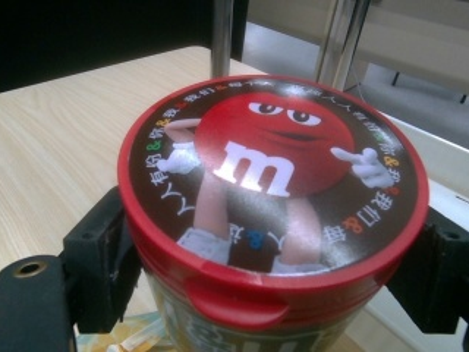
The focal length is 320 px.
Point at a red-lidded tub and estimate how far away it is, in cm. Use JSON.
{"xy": [273, 179], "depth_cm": 6.5}
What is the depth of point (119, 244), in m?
0.077
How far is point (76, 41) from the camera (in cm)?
66.3
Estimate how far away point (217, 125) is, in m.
0.077
